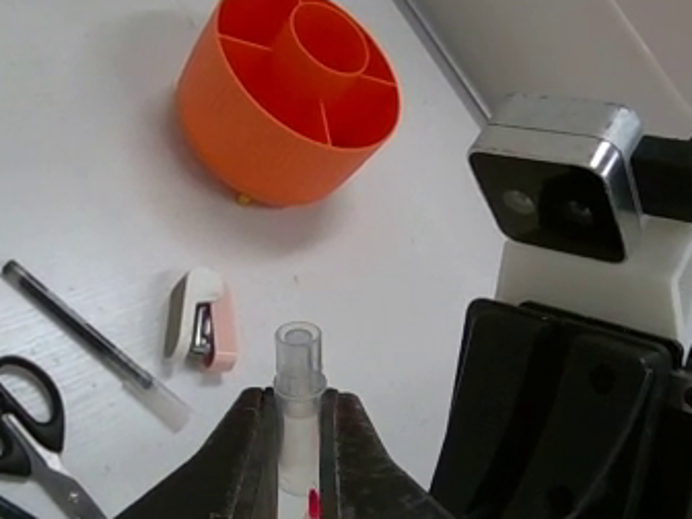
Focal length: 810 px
Q1. Would lifting the black-handled scissors near x=31, y=441 straight up in the picture leave it on the left side of the image?
A1. yes

Q2. Suppose the picture is spun 180°: on which side of the grey pen near x=169, y=408 does the black-handled scissors near x=31, y=441 land, left or right?
A2. right

